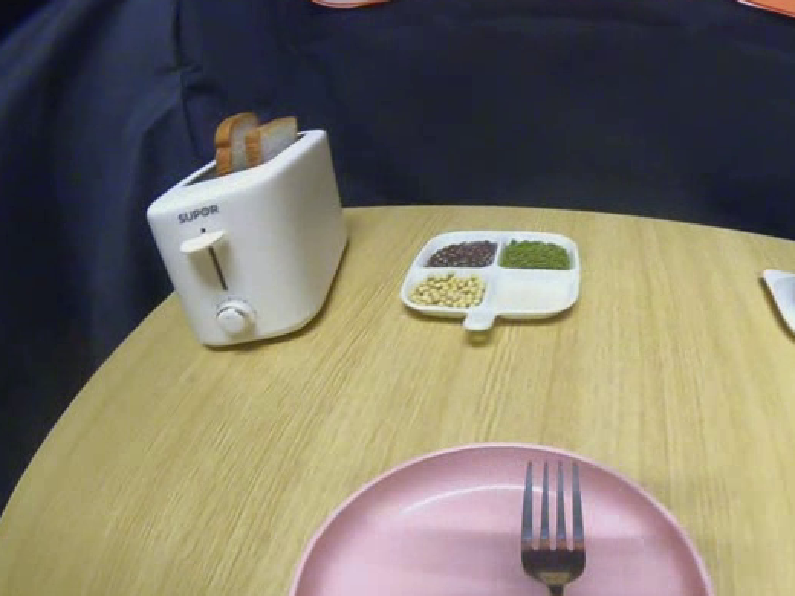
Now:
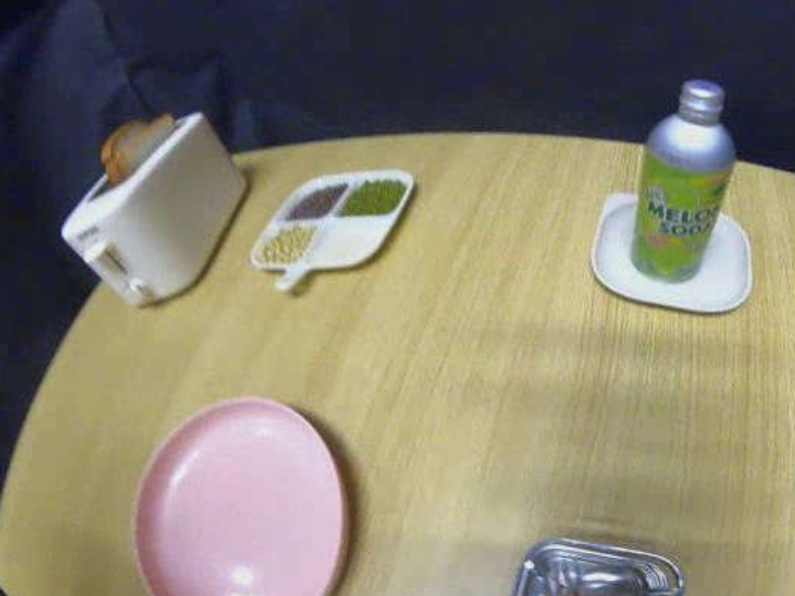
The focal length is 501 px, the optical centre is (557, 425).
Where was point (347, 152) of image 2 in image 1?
[462, 215]
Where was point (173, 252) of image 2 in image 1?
[297, 275]
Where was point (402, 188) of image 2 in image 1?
[563, 249]
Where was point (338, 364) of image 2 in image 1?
[575, 414]
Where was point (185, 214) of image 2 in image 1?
[312, 233]
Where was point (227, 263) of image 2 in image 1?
[350, 308]
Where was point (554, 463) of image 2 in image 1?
out of view
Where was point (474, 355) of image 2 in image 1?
[726, 402]
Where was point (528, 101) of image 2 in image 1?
[634, 189]
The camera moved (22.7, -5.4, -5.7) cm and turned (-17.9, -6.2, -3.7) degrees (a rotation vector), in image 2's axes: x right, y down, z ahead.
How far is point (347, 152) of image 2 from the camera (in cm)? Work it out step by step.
In image 1: (462, 215)
Lens distortion: too large to triangulate
Estimated depth ≈ 49.9 cm
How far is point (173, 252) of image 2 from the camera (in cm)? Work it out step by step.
In image 1: (297, 275)
Lens distortion: too large to triangulate
Estimated depth ≈ 36.4 cm
